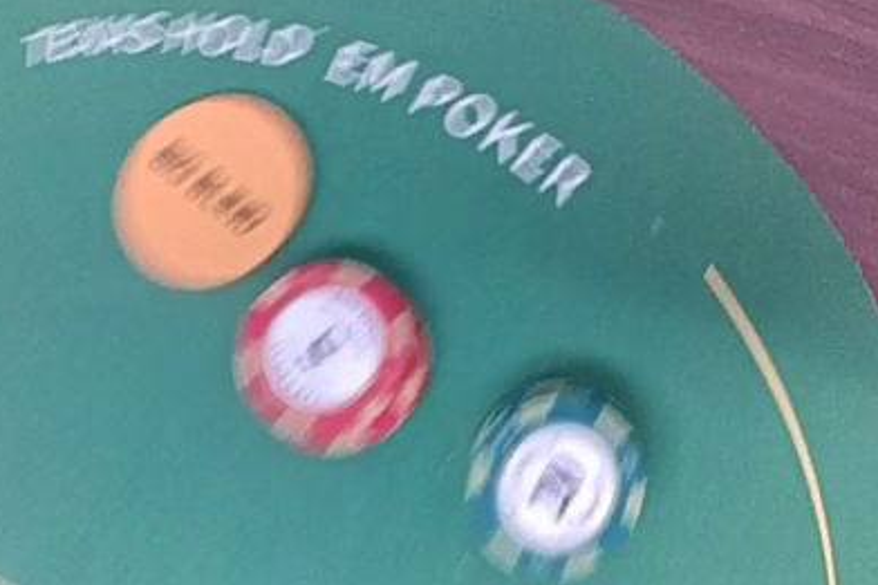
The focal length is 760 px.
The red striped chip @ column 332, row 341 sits 176 mm from the camera.
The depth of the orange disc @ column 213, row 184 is 186 mm.
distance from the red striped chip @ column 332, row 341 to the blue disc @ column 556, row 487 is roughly 62 mm
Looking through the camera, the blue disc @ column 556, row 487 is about 170 mm away.
